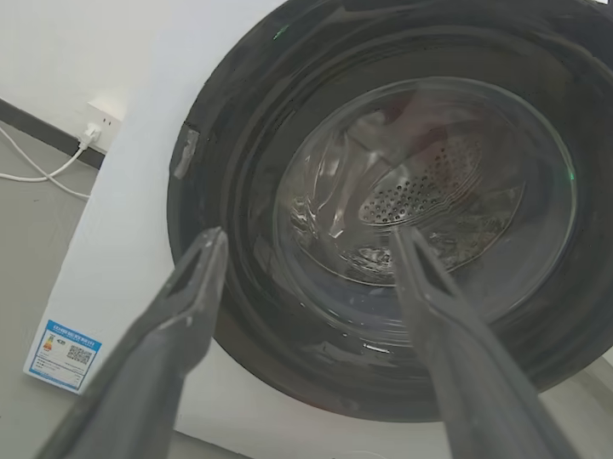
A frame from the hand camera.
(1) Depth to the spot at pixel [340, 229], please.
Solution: 48.9 centimeters.
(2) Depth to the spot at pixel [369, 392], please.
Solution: 50.6 centimeters.
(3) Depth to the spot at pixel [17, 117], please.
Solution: 103.9 centimeters.
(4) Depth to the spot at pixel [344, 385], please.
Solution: 50.4 centimeters.
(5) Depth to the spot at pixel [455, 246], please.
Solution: 49.9 centimeters.
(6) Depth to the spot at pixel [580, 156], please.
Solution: 37.0 centimeters.
